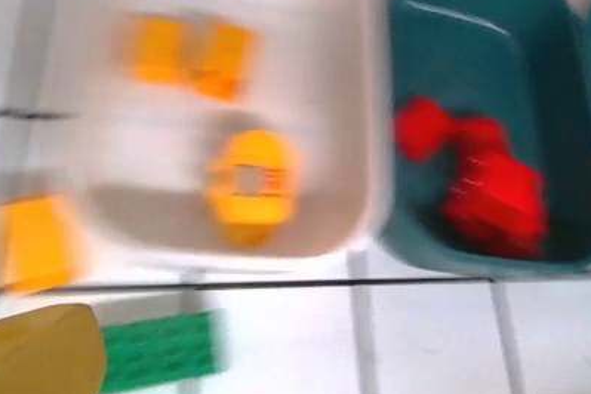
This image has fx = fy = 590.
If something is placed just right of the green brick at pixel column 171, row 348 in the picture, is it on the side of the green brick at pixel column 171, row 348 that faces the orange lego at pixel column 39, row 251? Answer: no
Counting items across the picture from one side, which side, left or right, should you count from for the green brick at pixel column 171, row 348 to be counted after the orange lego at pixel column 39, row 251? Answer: left
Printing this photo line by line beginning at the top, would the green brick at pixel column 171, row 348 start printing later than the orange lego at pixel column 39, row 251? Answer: yes
